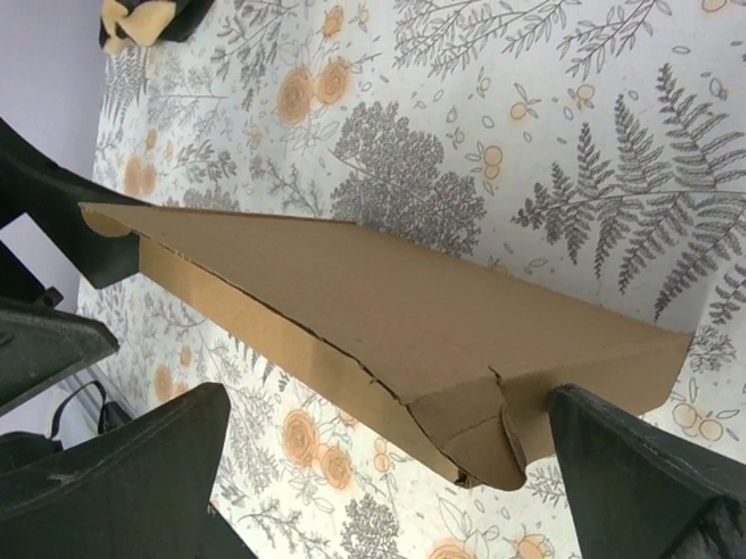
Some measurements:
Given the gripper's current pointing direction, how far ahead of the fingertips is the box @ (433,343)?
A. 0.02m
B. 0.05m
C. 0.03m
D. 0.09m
A. 0.02m

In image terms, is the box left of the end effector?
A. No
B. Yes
A. No

